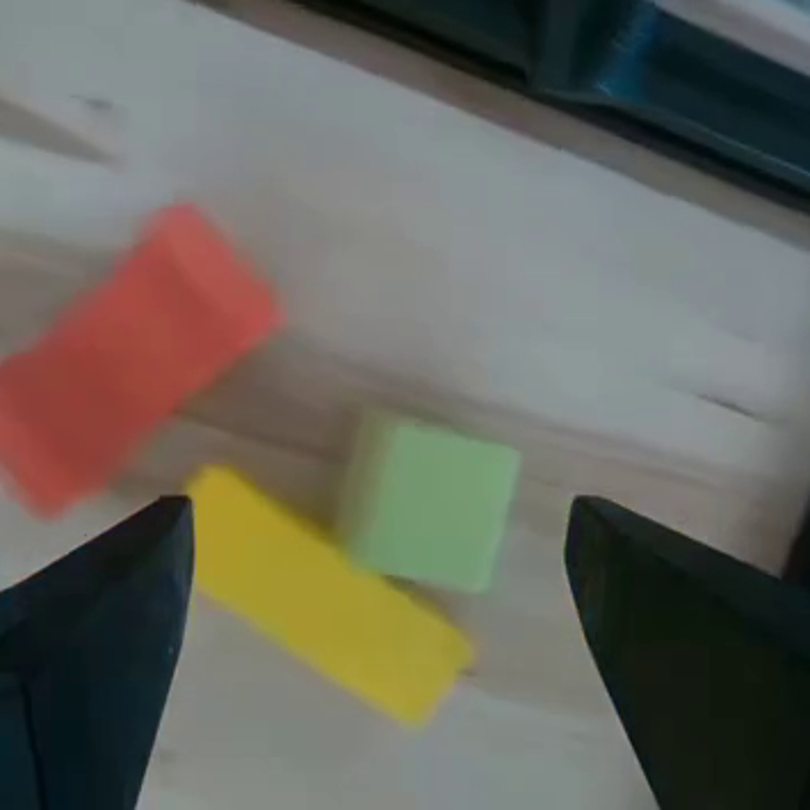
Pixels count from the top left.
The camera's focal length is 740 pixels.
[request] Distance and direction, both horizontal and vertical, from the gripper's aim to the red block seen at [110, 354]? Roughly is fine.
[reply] Roughly 50 mm to the left and 15 mm up.
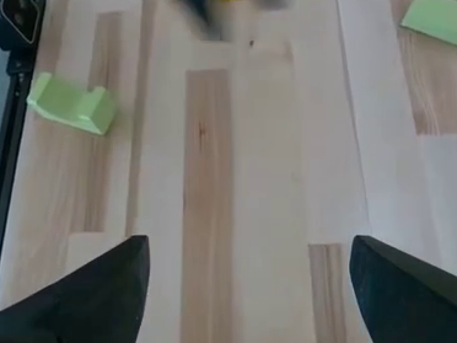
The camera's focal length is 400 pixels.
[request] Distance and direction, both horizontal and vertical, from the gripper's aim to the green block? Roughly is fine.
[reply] Roughly 130 mm to the left and 7 mm up.
